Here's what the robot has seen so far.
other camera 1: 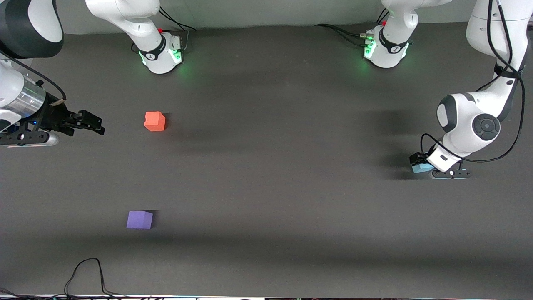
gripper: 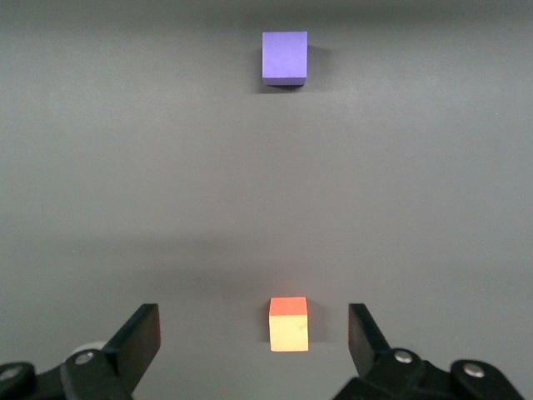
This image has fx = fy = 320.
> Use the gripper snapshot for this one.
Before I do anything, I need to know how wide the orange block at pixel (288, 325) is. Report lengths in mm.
That'd be about 60 millimeters.
